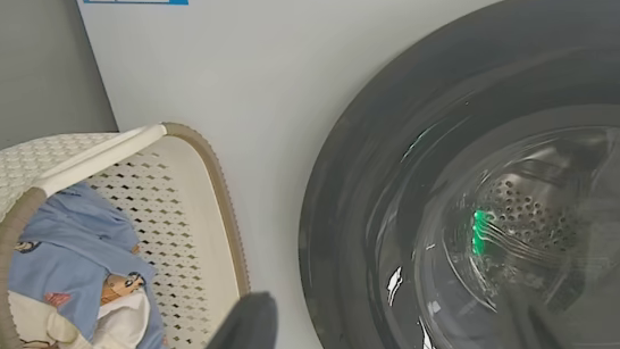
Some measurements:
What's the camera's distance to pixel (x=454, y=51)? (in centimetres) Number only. 35.4
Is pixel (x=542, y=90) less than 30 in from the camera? yes
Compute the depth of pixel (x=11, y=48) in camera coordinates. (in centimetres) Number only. 47.0
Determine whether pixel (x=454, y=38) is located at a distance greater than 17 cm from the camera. yes
